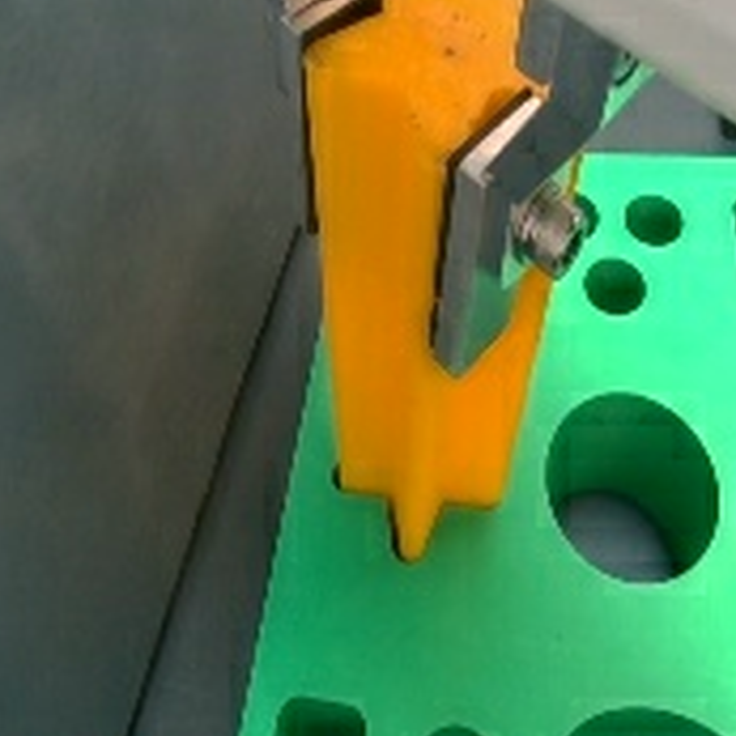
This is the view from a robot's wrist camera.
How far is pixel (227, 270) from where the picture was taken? Approx. 30.9 cm
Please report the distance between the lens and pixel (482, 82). Approx. 12.3 cm
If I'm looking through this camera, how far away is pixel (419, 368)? Approx. 15.8 cm
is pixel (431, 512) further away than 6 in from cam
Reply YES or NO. YES
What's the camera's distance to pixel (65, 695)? Approx. 22.4 cm
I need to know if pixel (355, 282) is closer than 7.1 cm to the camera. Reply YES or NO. NO
